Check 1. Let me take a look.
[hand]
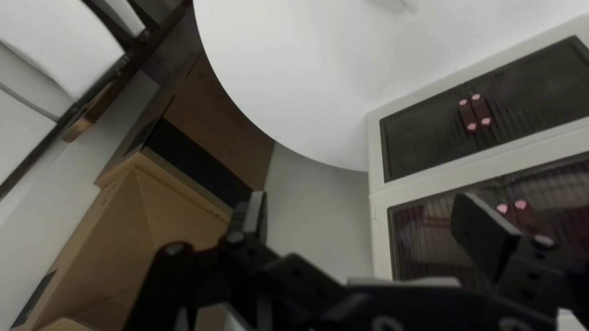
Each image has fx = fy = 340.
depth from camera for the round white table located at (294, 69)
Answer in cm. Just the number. 81.1
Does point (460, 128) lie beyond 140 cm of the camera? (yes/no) no
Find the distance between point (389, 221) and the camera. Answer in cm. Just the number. 64.9
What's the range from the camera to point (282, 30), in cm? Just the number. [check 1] 74.5
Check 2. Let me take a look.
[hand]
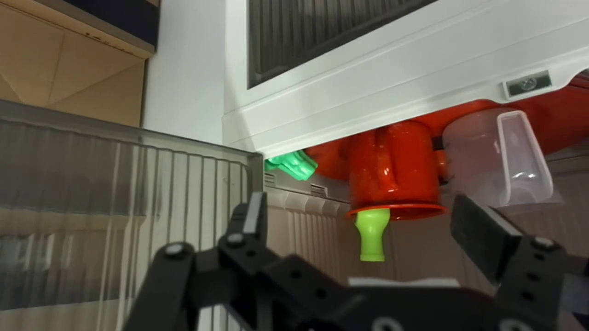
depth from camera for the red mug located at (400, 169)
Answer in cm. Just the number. 28.8
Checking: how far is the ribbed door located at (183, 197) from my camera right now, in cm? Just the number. 24.2
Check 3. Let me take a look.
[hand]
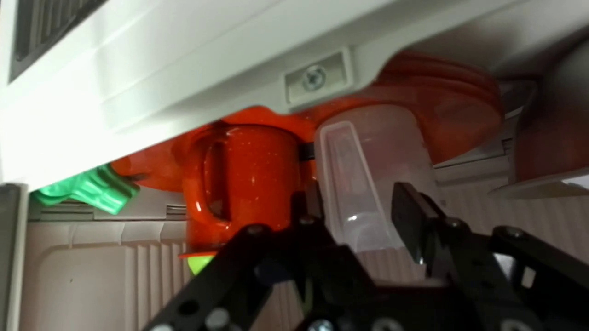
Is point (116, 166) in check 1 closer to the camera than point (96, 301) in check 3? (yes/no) no
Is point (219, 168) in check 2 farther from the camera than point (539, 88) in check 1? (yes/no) no
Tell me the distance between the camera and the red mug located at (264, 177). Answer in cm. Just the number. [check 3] 20.7
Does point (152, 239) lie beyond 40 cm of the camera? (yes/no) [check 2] no
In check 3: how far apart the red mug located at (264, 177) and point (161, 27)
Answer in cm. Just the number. 10.9
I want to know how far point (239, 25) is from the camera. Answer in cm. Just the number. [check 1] 75.1
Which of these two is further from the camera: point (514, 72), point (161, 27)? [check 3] point (514, 72)
